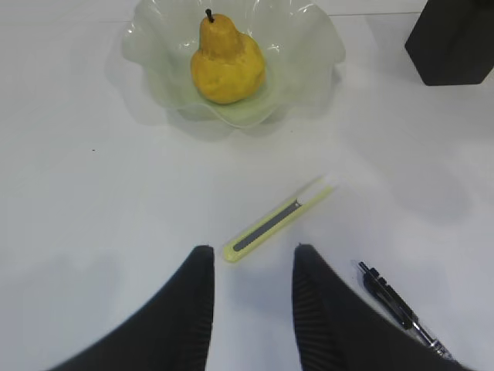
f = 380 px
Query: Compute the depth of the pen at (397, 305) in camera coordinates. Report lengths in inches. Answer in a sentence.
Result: In camera coordinates, the pen at (397, 305) has a depth of 11.6 inches.
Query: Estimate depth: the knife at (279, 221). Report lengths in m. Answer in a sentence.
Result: Relative to the camera, the knife at (279, 221) sits at a depth of 0.325 metres.
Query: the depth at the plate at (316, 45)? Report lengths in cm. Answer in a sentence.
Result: The plate at (316, 45) lies at roughly 40.4 centimetres from the camera.
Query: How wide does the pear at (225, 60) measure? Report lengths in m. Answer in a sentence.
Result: Side to side, the width of the pear at (225, 60) is about 0.069 metres.
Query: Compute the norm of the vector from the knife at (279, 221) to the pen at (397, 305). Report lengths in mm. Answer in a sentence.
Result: From the knife at (279, 221) to the pen at (397, 305) it is 111 millimetres.
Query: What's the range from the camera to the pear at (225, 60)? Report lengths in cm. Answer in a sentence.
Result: The pear at (225, 60) lies at roughly 35.3 centimetres from the camera.
